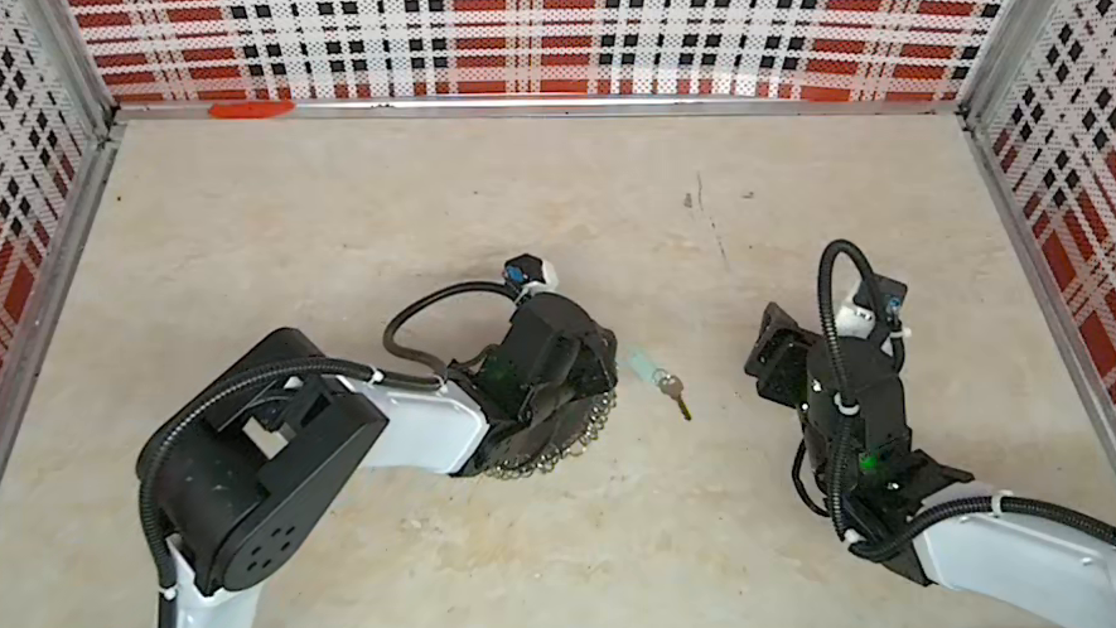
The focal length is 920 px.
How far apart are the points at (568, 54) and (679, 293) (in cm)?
38.2
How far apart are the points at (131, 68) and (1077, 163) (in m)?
1.185
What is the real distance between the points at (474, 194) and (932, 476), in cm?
62.9
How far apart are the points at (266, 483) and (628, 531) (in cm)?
47.8
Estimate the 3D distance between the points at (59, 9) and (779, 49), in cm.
92.6
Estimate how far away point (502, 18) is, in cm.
120.3
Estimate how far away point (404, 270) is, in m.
1.076
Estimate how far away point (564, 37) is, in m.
1.238
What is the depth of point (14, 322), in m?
1.088
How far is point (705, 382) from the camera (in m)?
0.998
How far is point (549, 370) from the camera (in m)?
0.772
